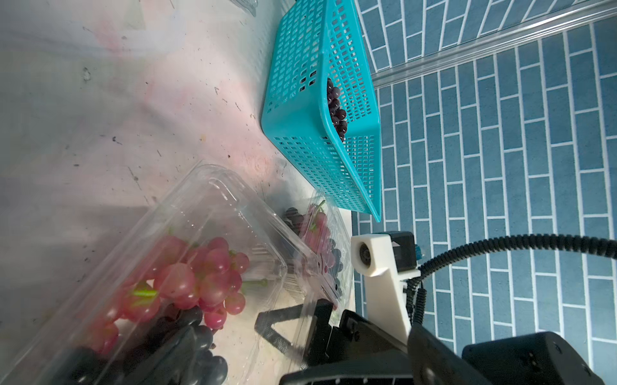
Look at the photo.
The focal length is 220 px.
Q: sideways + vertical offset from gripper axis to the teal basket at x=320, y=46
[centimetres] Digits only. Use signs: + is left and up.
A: [-1.8, 12.4]
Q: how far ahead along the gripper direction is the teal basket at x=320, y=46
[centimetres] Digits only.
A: 19.6
